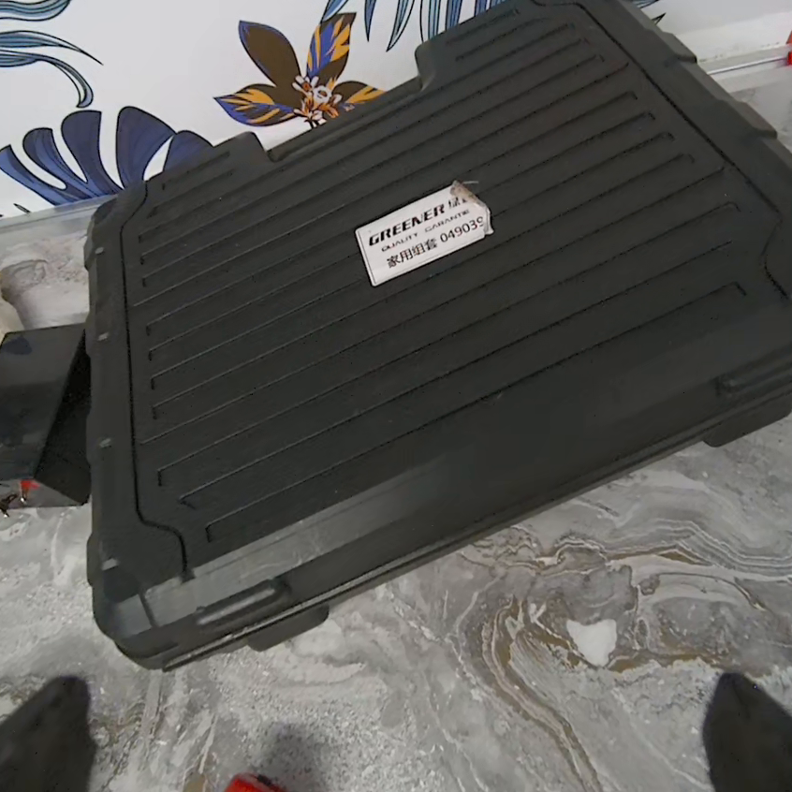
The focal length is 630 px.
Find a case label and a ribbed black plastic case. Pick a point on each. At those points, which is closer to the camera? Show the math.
Case label: at (439, 224), depth ≈ 31.6 cm
Ribbed black plastic case: at (327, 423), depth ≈ 27.8 cm
Comparison: 27.8 < 31.6
Closer to the camera: ribbed black plastic case
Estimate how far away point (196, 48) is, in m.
0.462
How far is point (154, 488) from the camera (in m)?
0.286
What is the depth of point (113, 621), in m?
0.265
